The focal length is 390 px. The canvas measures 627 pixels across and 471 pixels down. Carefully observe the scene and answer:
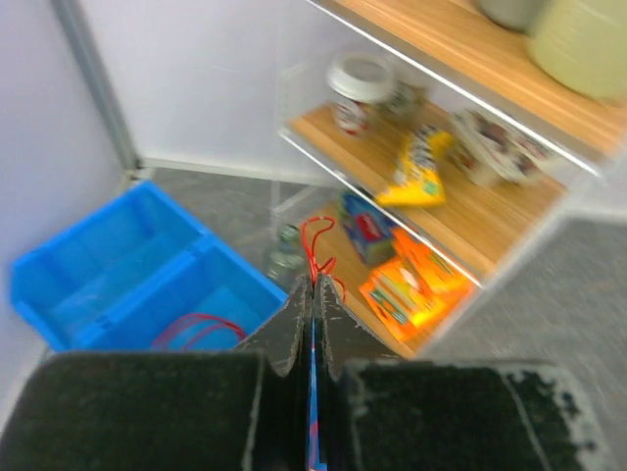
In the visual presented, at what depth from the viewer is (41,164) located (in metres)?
0.532

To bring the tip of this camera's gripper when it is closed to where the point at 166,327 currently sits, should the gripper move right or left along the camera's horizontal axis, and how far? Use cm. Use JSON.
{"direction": "left", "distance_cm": 21.7}

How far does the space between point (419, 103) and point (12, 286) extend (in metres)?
0.567

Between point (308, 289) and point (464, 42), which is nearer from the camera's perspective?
point (308, 289)

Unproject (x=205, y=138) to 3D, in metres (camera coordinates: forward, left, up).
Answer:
(0.718, 0.214, 0.183)

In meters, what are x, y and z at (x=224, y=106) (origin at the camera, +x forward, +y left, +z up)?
(0.656, 0.162, 0.222)

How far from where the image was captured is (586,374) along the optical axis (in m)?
0.580

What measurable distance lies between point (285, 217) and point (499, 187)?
13.17 inches

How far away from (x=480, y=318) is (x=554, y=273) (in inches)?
7.33

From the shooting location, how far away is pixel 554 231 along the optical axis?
73.8 centimetres

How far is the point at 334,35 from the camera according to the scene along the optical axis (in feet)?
1.794

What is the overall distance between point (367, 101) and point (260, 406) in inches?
15.84

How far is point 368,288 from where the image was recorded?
592 millimetres

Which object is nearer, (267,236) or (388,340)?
(388,340)

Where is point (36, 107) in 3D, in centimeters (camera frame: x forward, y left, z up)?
(50.9, 37.9, 17.3)

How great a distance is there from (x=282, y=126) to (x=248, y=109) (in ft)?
0.696

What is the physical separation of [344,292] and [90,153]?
1.590 ft

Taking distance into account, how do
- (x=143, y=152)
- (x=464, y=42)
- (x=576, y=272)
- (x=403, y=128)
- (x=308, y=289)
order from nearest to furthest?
1. (x=308, y=289)
2. (x=464, y=42)
3. (x=403, y=128)
4. (x=576, y=272)
5. (x=143, y=152)

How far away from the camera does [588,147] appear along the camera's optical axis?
23.4cm

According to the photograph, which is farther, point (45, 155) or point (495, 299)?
point (495, 299)

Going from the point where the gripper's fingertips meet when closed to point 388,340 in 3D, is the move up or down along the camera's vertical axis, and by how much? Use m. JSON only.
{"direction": "down", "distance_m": 0.135}

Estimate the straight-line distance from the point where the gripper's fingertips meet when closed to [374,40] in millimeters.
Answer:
233

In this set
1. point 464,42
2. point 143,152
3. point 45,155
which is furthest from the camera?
point 143,152

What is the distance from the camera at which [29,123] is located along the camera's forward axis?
1.641ft

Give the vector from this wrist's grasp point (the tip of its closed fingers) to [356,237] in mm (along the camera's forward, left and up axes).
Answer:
(485, -62, 17)

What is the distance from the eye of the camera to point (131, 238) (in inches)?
23.91

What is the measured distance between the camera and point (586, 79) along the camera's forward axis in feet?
0.841
